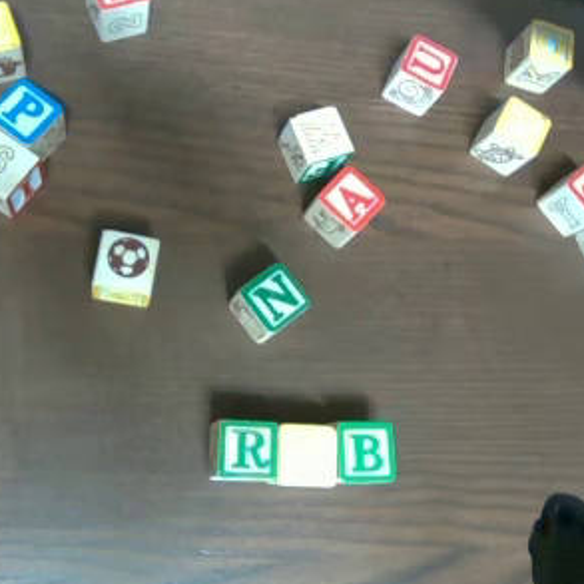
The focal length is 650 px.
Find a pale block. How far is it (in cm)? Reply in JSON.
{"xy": [517, 124], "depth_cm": 38.7}
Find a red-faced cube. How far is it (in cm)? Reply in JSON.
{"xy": [423, 70], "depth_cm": 38.8}
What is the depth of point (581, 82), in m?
0.443
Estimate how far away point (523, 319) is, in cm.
39.1
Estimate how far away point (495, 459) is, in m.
0.367
